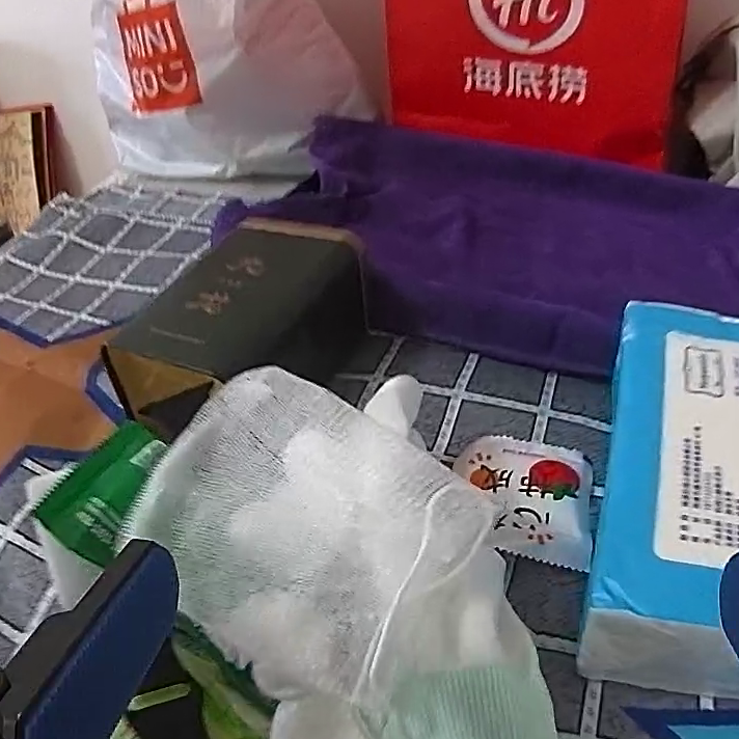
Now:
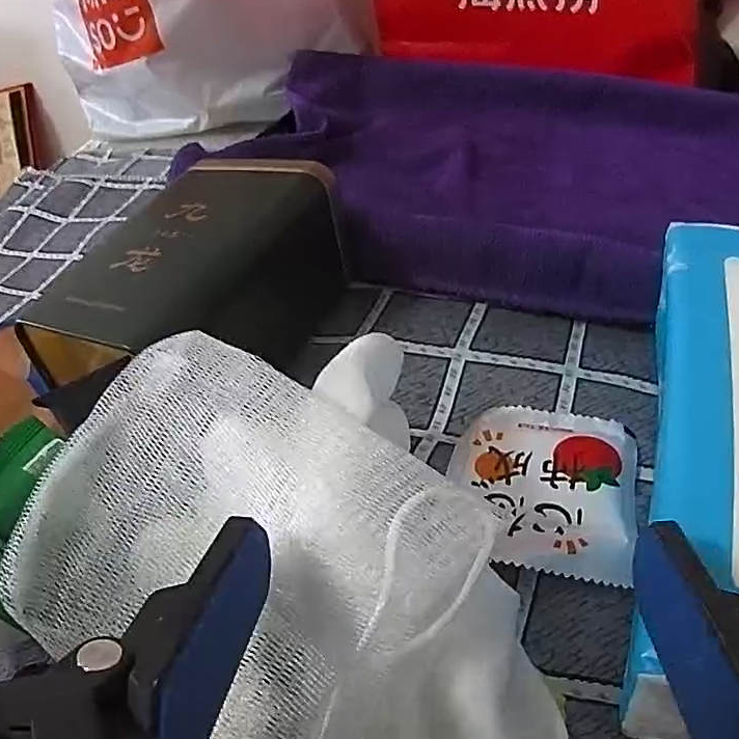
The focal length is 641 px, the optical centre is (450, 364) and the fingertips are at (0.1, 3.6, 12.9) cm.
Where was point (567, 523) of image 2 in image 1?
[537, 522]
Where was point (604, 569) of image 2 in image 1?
[564, 556]
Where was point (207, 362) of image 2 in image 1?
[285, 390]
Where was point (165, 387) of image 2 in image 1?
[253, 407]
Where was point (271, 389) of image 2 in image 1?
[337, 413]
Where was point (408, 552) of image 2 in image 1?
[439, 524]
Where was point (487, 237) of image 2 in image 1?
[485, 303]
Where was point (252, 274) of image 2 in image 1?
[300, 322]
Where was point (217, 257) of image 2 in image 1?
[276, 307]
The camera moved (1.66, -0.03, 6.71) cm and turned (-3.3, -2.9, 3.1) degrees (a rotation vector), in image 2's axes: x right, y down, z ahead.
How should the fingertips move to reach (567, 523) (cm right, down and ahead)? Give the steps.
Match in image 1: (537, 522)
Lens distortion: small
With the camera's turn undone = (537, 522) rotated by (3.3, 2.9, -3.1) degrees = (576, 479)
Parallax in y = 479 − 523 = -44 px
Pixels from centre = 479 − 364 = 115 px
Depth = (focal length × move down − pixels from centre × move ahead) ÷ parallax = (641 × (-0.03) − 115 × 6.71) ÷ (-44) = (-19.23 − 771.65) ÷ (-44) = -790.88 ÷ (-44) = 18.0 cm
Right of the camera ≈ 3.4 cm
Down from the camera ≈ 4.6 cm
Offset = (right, down, depth) − fingertips = (3.4, 4.6, 18.0) − (0.1, 3.6, 12.9) = (3.3, 1.0, 5.1) cm
Is that point where the fingertips would close? no
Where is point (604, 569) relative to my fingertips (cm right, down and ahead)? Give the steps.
Match in image 1: (564, 556)
Lens distortion: small
With the camera's turn undone = (564, 556) rotated by (3.3, 2.9, -3.1) degrees = (605, 511)
Parallax in y = 511 − 569 = -58 px
Pixels from centre = 511 − 364 = 147 px
Depth = (focal length × move down − pixels from centre × move ahead) ÷ parallax = (641 × (-0.03) − 147 × 6.71) ÷ (-58) = (-19.23 − 986.37) ÷ (-58) = -1005.6 ÷ (-58) = 17.3 cm
Right of the camera ≈ 4.4 cm
Down from the camera ≈ 5.9 cm
Offset = (right, down, depth) − fingertips = (4.4, 5.9, 17.3) − (0.1, 3.6, 12.9) = (4.3, 2.3, 4.4) cm
Is that point where the fingertips would close? no
